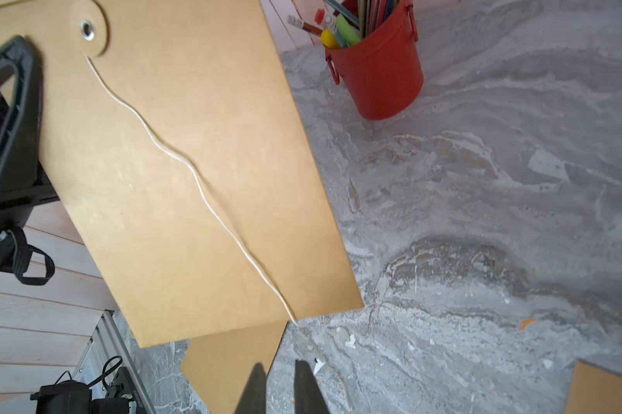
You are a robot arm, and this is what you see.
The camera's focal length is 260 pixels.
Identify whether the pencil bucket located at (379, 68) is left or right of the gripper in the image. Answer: Confirmed: right.
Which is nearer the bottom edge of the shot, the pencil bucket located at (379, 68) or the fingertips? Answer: The fingertips are nearer the bottom of the shot than the pencil bucket located at (379, 68).
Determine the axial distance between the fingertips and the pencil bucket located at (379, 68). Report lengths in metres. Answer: Close to 0.294 m.
